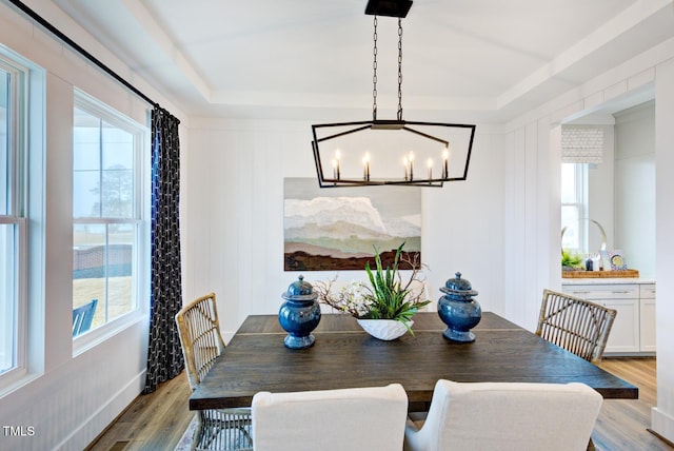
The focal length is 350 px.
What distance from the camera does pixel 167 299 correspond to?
2996 millimetres

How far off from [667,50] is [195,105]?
12.1ft

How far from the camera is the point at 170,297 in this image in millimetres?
3023

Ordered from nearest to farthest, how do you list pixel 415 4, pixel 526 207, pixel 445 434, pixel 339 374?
pixel 445 434 → pixel 339 374 → pixel 415 4 → pixel 526 207

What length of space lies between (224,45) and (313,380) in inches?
90.4

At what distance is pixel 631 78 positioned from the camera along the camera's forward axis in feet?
8.17

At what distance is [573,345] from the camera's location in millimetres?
2029

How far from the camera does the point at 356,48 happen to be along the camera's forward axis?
2.55 m

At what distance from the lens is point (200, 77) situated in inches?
120

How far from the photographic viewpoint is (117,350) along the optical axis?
254cm

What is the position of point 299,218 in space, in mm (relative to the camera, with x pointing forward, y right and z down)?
(3922, -414, -76)

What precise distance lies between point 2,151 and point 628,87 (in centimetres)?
380

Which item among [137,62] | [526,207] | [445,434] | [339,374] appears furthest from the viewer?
[526,207]

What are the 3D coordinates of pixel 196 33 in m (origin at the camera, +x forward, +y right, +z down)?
(2.33, -0.93, -1.27)

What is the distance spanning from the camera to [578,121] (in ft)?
14.3

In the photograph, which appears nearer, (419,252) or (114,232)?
(114,232)

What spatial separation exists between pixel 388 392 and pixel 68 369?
6.31 ft

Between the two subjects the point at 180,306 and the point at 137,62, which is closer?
the point at 137,62

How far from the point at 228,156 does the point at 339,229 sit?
1472 millimetres

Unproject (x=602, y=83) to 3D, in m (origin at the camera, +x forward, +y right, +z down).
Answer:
(2.73, 2.05, -1.09)

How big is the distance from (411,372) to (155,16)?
2443 millimetres

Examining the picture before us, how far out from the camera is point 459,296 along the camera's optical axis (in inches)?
76.3

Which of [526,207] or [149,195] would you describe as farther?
[526,207]
